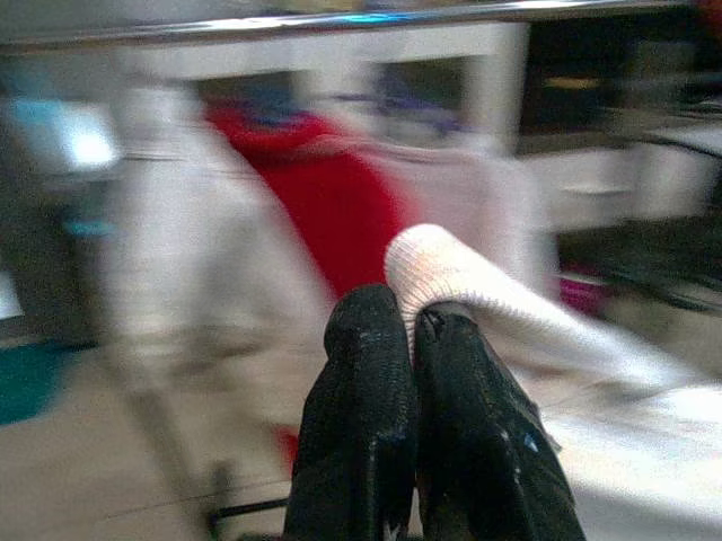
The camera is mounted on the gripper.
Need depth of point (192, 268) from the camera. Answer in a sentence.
It's about 38.2 centimeters away.
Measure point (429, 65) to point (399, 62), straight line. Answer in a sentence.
I get 6.1 centimeters.
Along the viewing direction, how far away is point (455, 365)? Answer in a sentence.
Point (455, 365) sits about 6.7 centimeters away.
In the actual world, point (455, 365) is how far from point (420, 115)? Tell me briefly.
Approximately 95.4 centimeters.
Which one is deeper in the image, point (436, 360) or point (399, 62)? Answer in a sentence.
Point (399, 62) sits farther back.
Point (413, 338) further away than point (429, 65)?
no
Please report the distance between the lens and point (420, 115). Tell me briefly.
Depth: 95.4 centimeters.
